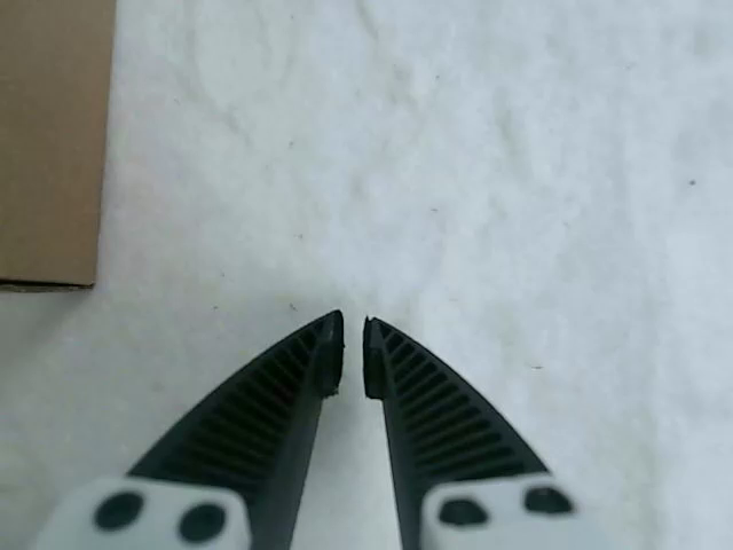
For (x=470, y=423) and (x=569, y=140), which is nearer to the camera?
(x=470, y=423)

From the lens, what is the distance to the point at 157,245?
175mm

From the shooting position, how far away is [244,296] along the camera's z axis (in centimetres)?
17.4

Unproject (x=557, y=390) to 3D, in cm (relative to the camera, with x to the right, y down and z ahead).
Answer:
(6.0, 3.8, 17.4)

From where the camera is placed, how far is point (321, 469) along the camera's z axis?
0.169 meters

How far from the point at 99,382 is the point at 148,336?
0.071ft

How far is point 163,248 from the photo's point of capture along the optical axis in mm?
175

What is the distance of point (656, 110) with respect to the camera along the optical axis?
0.182 m

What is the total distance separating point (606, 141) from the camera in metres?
0.182

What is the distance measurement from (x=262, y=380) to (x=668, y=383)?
0.139 meters

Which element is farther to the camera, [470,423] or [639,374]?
[639,374]

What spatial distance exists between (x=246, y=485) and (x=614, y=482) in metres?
0.137

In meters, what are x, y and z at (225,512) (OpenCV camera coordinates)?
(-0.022, 0.034, 0.075)

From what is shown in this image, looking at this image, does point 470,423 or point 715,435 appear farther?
point 715,435

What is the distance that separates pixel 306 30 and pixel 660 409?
0.582 ft

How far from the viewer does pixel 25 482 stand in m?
0.168

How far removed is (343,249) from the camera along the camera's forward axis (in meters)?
0.175

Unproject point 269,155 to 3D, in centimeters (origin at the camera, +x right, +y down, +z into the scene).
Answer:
(-3.7, -4.1, 17.8)

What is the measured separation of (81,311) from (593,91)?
191mm

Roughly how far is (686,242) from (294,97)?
0.144 m

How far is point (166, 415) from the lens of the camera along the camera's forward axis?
0.557 ft
